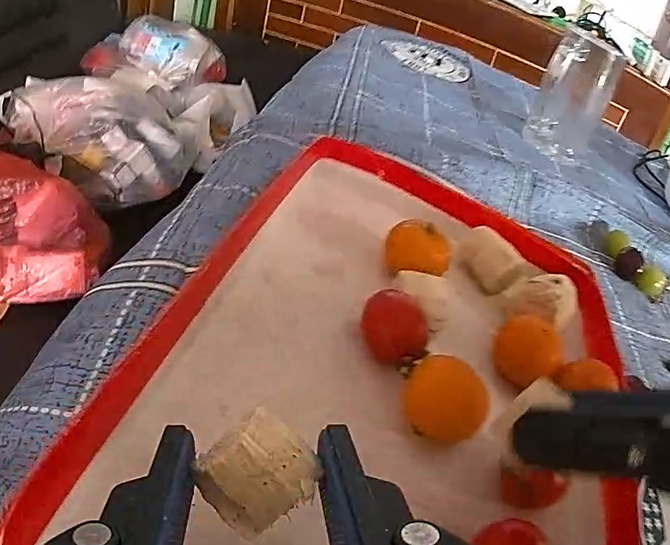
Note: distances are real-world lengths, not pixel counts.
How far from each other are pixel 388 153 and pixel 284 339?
186 millimetres

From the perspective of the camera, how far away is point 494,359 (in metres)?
0.235

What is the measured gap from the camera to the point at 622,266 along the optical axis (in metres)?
0.364

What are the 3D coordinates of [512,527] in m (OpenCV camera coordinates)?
(0.064, 0.084, 0.147)

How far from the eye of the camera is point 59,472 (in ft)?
0.375

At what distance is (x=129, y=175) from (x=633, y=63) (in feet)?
4.034

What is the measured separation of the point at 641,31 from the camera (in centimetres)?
114.9

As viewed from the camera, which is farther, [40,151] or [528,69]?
[528,69]

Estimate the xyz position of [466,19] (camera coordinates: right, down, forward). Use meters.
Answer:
(0.335, -0.606, 1.071)

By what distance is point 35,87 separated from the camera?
68.7 centimetres

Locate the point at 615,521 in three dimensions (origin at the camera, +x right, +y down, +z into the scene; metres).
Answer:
(0.126, 0.102, 0.173)

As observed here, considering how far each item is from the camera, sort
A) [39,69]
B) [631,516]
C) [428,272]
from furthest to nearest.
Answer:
[39,69] > [428,272] > [631,516]

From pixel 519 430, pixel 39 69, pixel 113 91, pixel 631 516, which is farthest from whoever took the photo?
pixel 39 69

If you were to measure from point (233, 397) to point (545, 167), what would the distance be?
0.438m

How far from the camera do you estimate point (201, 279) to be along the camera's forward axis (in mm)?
184

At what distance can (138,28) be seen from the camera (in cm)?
83.0

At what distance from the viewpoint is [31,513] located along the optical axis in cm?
10.3

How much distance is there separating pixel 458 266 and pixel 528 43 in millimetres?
1038

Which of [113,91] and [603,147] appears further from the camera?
[113,91]

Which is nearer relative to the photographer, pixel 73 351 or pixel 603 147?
pixel 73 351

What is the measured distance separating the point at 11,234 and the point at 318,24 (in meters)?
0.957

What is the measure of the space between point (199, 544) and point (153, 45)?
925mm

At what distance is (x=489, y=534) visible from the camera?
14.8cm
